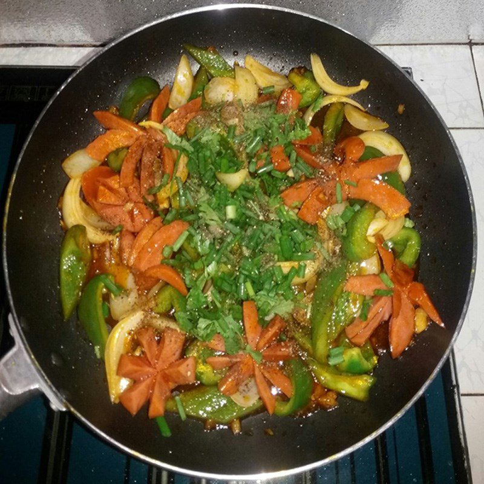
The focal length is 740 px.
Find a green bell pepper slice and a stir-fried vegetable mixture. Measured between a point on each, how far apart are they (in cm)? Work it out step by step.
Green bell pepper slice: pixel (325, 308), depth ≈ 45.1 cm
Stir-fried vegetable mixture: pixel (241, 244), depth ≈ 46.1 cm
Gap in the image plane ≈ 6.3 cm
Depth gap = 46.1 - 45.1 = 1.0 cm
Distance = sqrt(gap in the image plane^2 + depth gap^2) = sqrt(6.3^2 + 1.0^2) = 6.4 cm
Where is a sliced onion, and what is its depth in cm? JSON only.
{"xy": [123, 346], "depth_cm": 45.1}
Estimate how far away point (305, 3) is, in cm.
51.9
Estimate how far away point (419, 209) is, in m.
0.496
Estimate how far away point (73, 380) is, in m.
0.452
